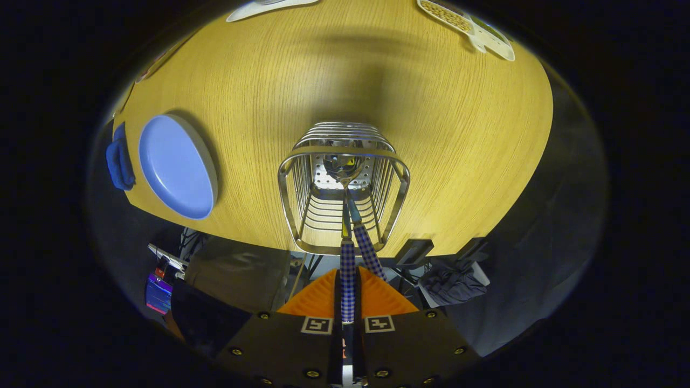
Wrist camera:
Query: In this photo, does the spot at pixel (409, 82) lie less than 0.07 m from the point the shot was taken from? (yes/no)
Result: No.
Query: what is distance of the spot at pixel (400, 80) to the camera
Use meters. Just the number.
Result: 0.137
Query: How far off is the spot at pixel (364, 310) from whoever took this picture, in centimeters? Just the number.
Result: 7.8
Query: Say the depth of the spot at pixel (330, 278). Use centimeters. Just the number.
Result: 11.8
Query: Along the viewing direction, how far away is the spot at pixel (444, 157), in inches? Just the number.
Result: 8.0
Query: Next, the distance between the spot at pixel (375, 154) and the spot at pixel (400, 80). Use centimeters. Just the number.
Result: 12.0
